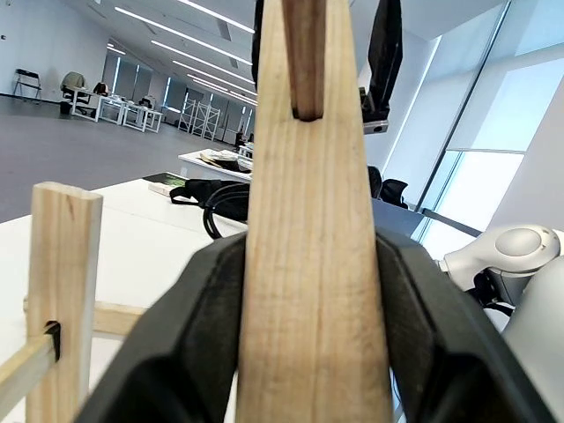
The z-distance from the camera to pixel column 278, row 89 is 9.8 cm.
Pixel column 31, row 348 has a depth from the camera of 17.0 cm.
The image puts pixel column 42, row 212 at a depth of 16.8 cm.
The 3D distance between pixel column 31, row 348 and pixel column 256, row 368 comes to 19.4 cm.
